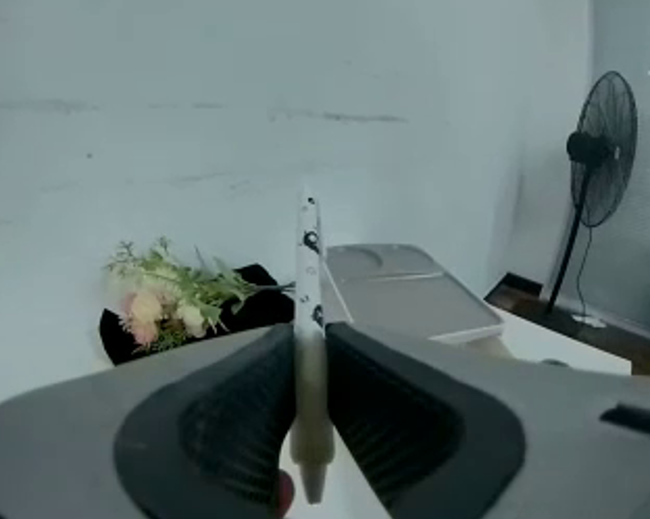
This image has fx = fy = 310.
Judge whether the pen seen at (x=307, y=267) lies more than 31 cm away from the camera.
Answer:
No.
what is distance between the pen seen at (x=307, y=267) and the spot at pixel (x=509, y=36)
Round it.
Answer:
156 cm.
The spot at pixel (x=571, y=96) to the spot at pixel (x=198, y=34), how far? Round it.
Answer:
218 cm.
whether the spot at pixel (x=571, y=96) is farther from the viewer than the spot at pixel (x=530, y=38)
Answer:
Yes.
